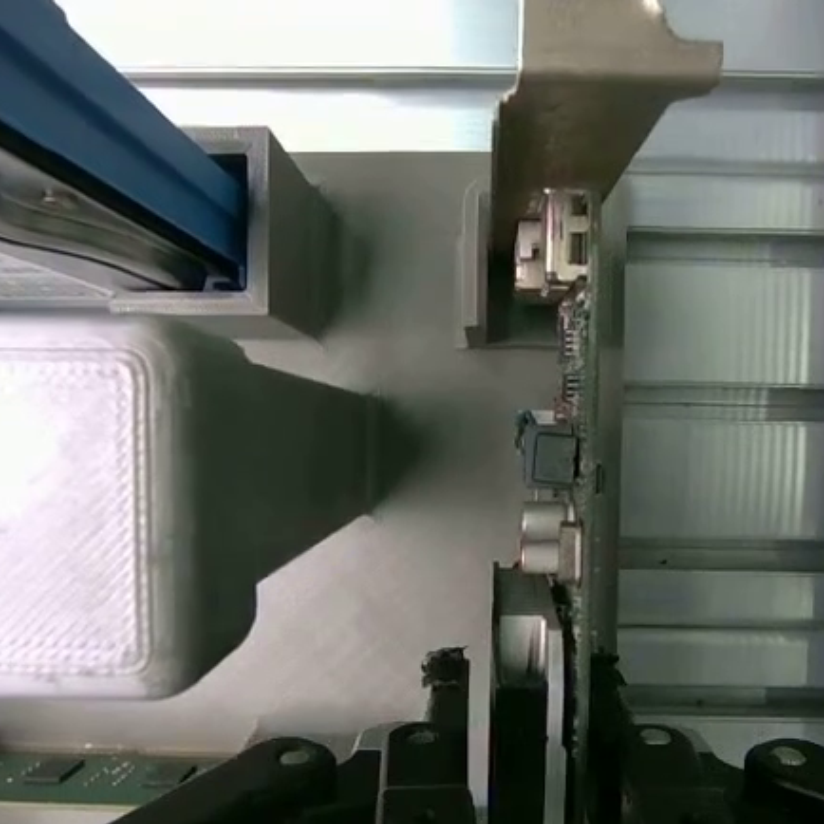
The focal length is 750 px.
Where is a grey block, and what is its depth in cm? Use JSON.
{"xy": [25, 515], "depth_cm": 5.1}
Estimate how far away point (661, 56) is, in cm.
7.6
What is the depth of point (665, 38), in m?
0.075
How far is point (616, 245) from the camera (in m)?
0.189
